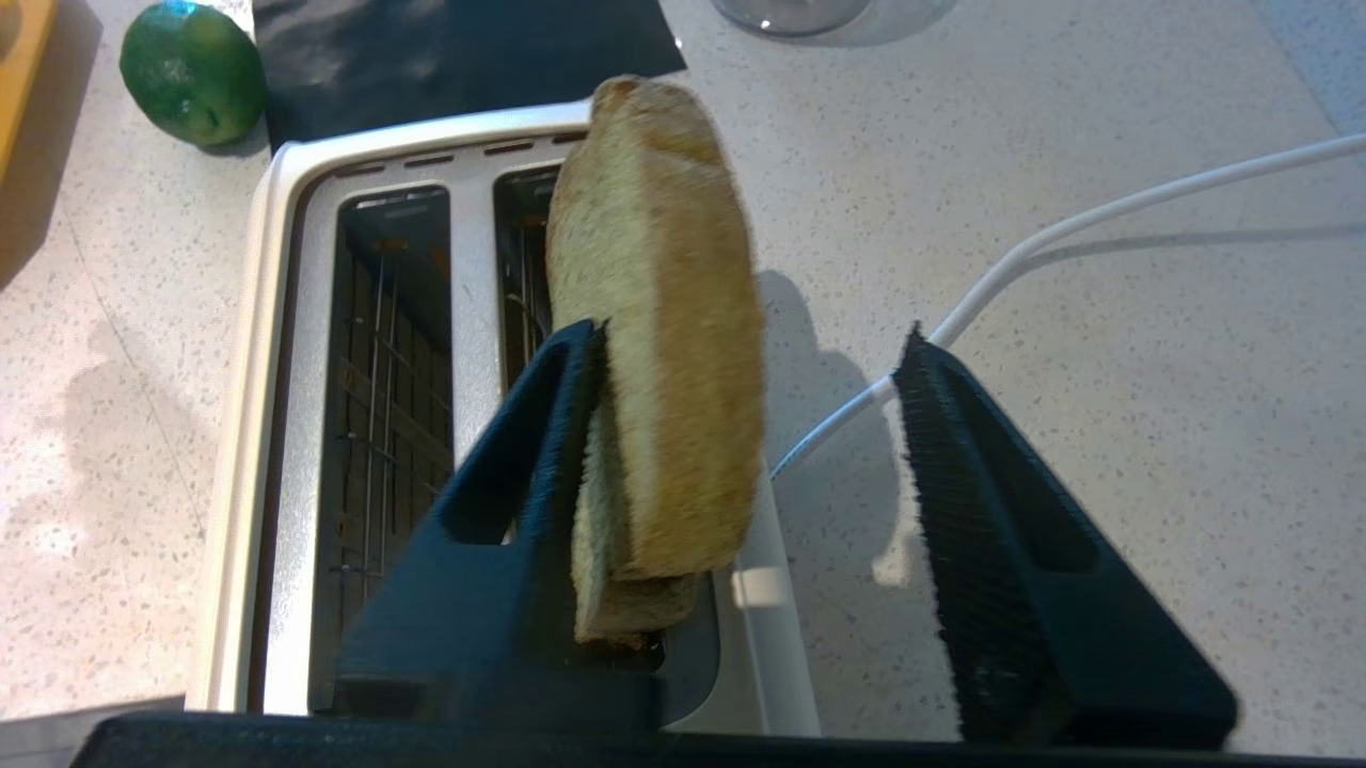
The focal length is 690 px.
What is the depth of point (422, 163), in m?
0.193
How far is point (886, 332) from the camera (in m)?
0.351
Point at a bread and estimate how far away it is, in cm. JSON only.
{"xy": [647, 254], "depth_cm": 10.1}
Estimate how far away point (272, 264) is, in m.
0.176
